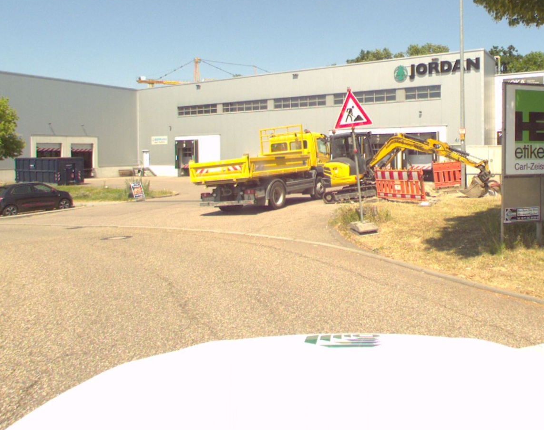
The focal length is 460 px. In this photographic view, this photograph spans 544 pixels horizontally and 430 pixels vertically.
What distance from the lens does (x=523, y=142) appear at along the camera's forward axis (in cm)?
659

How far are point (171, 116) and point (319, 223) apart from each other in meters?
50.7

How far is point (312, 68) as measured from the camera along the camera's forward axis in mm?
46022

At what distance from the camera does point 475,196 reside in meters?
12.9

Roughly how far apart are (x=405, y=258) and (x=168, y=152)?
2182 inches

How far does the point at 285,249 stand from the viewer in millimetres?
8821

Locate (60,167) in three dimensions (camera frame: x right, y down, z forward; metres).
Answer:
(-17.98, -4.26, 42.92)

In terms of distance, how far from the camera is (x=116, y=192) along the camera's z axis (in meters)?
34.2

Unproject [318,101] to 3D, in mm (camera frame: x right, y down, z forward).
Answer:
(4849, -11431, 46176)

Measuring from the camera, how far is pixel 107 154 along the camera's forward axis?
60073 mm

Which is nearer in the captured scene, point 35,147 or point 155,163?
point 35,147

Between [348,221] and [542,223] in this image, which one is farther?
[348,221]

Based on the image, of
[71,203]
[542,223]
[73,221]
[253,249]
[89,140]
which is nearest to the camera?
[542,223]

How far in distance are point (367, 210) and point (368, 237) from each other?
5.07 feet

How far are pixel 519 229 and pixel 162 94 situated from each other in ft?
189

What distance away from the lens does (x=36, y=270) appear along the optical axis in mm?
7917

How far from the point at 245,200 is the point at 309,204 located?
2472 mm

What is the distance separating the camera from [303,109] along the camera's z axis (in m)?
47.2

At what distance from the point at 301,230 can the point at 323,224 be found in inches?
27.8

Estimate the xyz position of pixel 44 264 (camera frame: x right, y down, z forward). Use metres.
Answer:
(-3.72, 0.77, 8.48)

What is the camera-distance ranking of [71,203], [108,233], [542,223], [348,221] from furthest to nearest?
[71,203]
[108,233]
[348,221]
[542,223]

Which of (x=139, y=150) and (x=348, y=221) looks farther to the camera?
(x=139, y=150)

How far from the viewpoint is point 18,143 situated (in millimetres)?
29117
